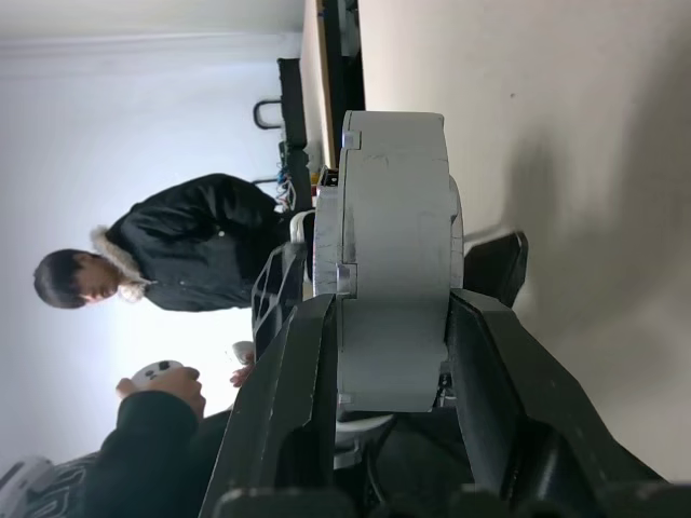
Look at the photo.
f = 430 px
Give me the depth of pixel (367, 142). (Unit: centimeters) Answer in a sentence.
Seen from the camera, pixel (367, 142) lies at a depth of 10.6 cm.

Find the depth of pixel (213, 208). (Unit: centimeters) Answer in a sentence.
Pixel (213, 208) sits 123.7 cm from the camera.

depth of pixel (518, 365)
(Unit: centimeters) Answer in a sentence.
The distance from the camera to pixel (518, 365) is 6.7 cm.

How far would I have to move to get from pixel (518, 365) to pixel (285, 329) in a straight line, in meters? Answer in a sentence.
The estimated distance from pixel (285, 329) to pixel (518, 365) is 0.040 m.

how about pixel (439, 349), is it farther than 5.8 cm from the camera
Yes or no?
Yes

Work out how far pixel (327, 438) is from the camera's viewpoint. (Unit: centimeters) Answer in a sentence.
In camera coordinates, pixel (327, 438) has a depth of 6.6 cm.

